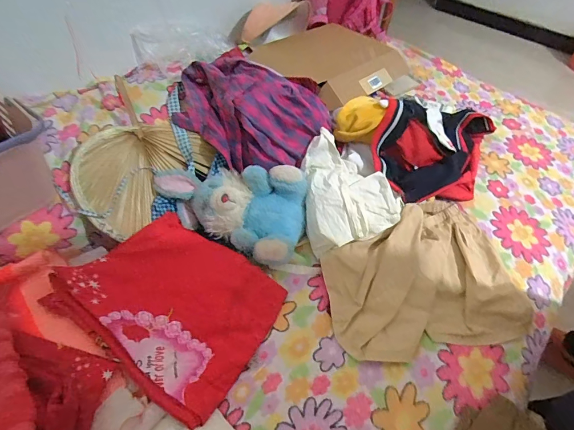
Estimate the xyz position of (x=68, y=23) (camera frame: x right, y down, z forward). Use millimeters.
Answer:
(-525, -459, 867)

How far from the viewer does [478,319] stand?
2.170 ft

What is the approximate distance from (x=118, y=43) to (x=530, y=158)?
116.6cm

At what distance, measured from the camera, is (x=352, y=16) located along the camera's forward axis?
1213 millimetres

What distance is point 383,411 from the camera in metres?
0.563

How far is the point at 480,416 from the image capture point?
0.555m

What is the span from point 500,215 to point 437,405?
49.2cm

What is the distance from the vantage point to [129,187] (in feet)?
2.375

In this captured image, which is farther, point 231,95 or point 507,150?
point 507,150

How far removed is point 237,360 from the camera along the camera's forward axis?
596 millimetres

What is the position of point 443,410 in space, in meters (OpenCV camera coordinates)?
(0.245, 0.306, 0.567)

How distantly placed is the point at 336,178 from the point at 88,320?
0.507 meters

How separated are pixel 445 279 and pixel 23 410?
27.13 inches

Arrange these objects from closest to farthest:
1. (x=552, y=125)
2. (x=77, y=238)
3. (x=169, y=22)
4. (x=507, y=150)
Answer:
(x=77, y=238)
(x=169, y=22)
(x=507, y=150)
(x=552, y=125)

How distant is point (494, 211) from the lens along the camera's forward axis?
2.846 feet

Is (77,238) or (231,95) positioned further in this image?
(231,95)

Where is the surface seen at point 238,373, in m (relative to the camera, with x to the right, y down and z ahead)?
(-0.078, 0.258, 0.587)

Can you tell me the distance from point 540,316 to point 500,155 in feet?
1.582

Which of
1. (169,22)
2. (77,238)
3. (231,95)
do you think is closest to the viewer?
(77,238)

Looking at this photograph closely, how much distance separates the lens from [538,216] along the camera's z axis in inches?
34.07

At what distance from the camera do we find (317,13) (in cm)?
124.1

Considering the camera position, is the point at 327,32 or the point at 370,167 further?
the point at 327,32

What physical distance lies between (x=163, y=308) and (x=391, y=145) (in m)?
0.579
